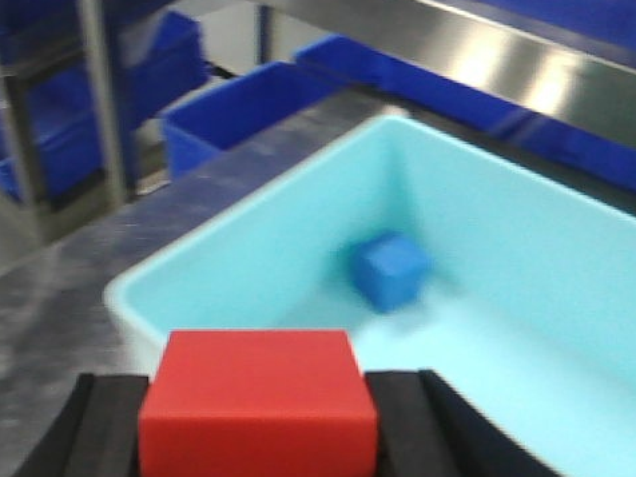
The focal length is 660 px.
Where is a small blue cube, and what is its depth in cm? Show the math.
Pixel: (389, 270)
Endpoints: (353, 286), (426, 254)
Size in the image = √((426 − 353)² + (286 − 254)²) = 80 px
True size ≈ 5.2 cm
Distance = focal length × true size ÷ size in the image = 660 × 5.2 ÷ 80 = 42.9 cm
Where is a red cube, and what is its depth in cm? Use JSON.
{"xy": [258, 453], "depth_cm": 9.2}
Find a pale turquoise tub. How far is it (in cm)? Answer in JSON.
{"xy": [573, 341], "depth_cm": 40.7}
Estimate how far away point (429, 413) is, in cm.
10.1
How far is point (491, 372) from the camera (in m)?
0.387
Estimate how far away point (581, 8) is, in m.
0.537
